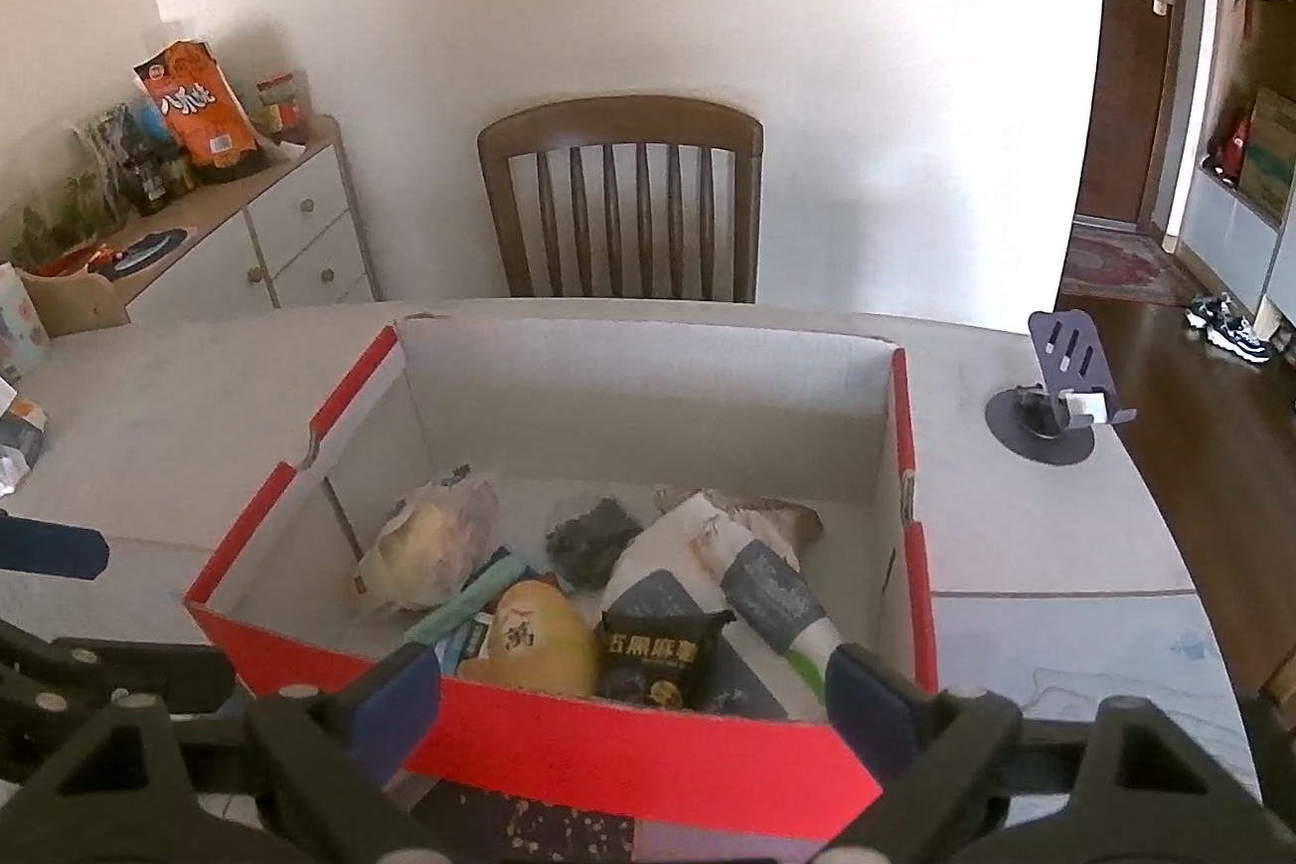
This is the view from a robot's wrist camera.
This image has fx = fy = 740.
1. If the robot shifts sideways to the camera's left, does it go toward or away from the wrapped bun?
toward
2. In the camera image, the wrapped bun is present on which side of the black snack packet seen at column 658, row 659: right or left?
left
